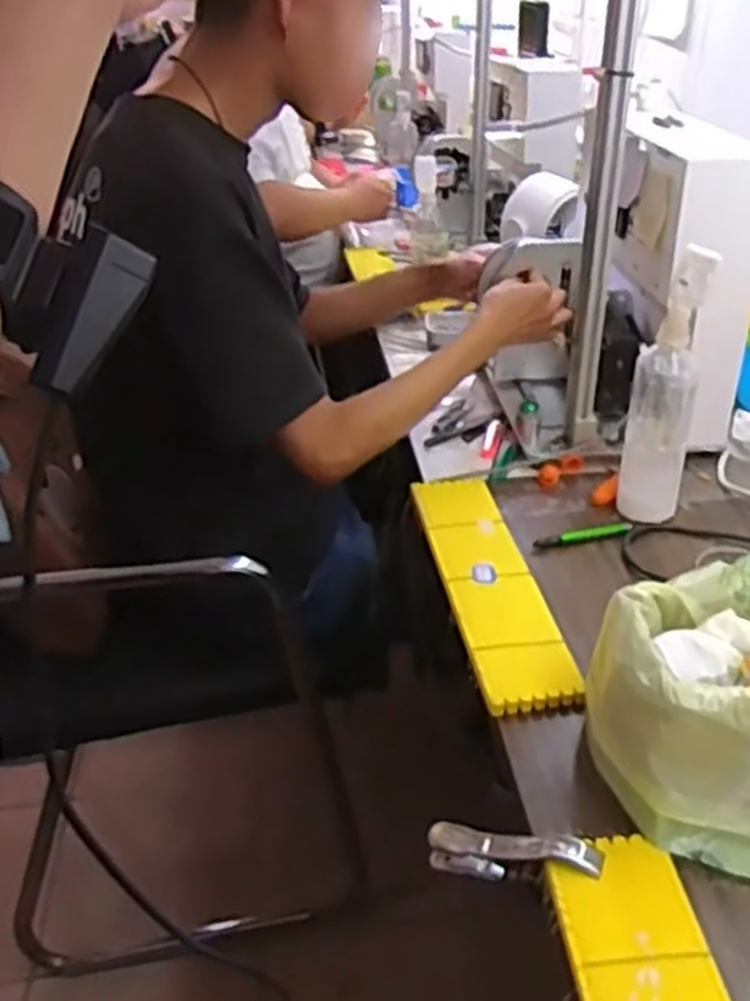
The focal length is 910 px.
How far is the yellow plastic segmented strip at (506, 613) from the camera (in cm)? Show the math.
Edge pixels: (455, 480), (540, 712)
Real span: about 23.5 cm
Apparent span = sqrt((540 - 455)^2 + (712 - 480)^2) = 247 px
Depth = focal length * real span / apparent span = 910 * 23.5 / 247 = 86.6 cm
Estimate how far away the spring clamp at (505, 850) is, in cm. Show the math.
Edge pixels: (428, 845), (603, 864)
Real span: about 11.8 cm
Apparent span = sqrt((603 - 428)^2 + (864 - 845)^2) = 176 px
Depth = focal length * real span / apparent span = 910 * 11.8 / 176 = 61.0 cm
